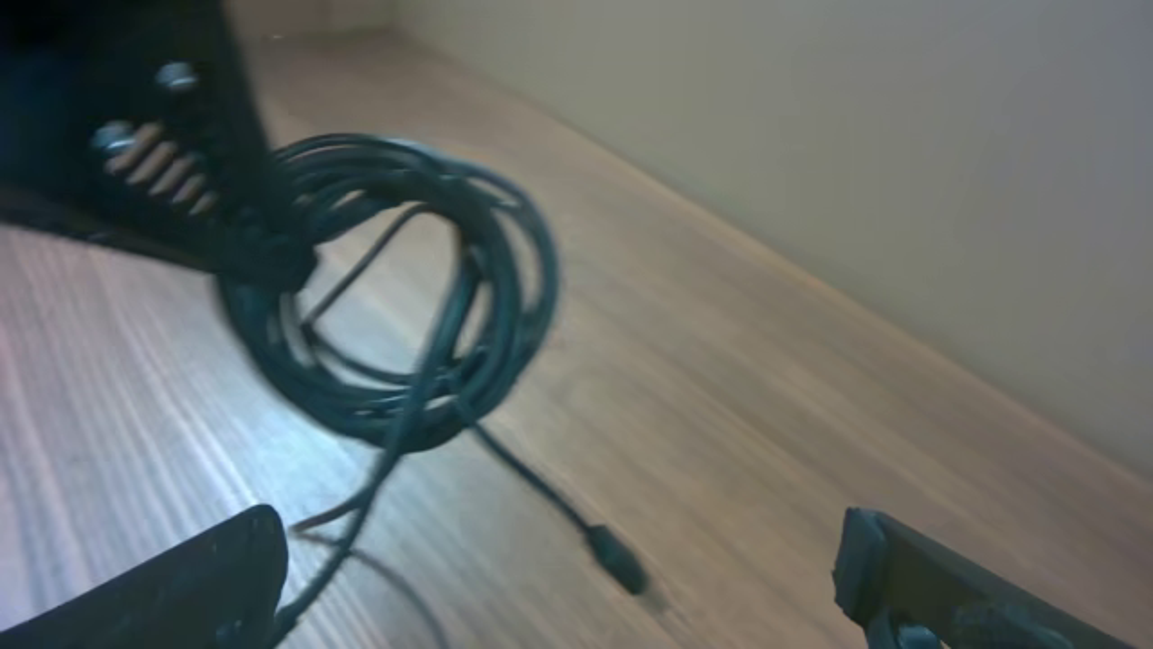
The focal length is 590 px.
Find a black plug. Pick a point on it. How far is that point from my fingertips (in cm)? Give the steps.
Where the fingertips would meet: at (569, 538), depth ~ 9.5 cm
Black plug: at (615, 556), depth ~ 34.2 cm
Forward = object depth - fingertip depth = 34.2 - 9.5 = 24.7 cm
Right of the fingertips ~ 2.6 cm
Down from the fingertips ~ 10.2 cm
Total distance = sqrt(forward**2 + right**2 + down**2) = sqrt(24.7**2 + 2.6**2 + 10.2**2) = 26.8 cm
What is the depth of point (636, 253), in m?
0.569
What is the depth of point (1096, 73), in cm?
40.4
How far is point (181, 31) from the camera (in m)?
0.123
